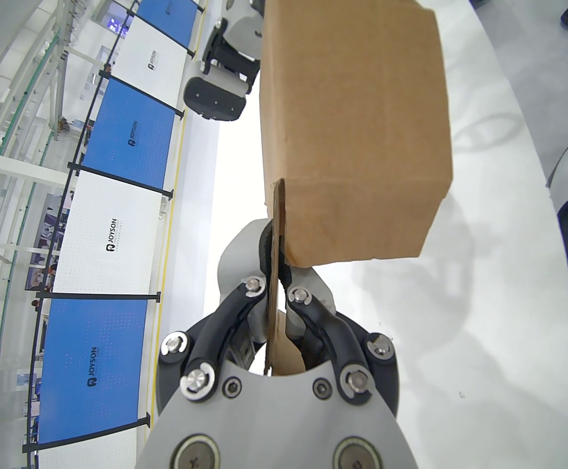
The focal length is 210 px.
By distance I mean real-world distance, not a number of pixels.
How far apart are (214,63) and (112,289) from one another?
8.880 ft

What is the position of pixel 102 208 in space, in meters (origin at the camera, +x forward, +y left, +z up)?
(2.267, 1.902, 0.336)

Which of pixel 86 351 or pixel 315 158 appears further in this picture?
pixel 86 351

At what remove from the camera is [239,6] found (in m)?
0.141

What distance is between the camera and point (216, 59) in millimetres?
175

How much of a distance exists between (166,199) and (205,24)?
3.051 meters

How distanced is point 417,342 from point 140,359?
287.4cm

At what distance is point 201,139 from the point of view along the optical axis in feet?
7.929

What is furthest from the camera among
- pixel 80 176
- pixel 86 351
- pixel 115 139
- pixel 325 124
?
pixel 115 139

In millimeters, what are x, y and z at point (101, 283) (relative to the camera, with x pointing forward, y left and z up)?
(2141, 1809, -465)

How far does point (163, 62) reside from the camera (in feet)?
9.828

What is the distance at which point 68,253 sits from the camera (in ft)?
6.572

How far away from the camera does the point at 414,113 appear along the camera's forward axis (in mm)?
92

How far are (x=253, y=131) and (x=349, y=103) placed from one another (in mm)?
482

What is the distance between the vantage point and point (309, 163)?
0.091 meters

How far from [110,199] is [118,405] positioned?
2193mm

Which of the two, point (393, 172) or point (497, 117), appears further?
point (497, 117)

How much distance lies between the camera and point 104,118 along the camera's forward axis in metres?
2.420

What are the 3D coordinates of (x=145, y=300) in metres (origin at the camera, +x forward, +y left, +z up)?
(2.377, 1.474, -0.701)

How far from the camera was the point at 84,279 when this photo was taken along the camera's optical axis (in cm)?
204.9

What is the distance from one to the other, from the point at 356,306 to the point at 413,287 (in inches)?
2.78

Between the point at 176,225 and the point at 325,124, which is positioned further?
the point at 176,225

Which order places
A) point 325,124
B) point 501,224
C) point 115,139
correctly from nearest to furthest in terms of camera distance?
point 325,124 → point 501,224 → point 115,139
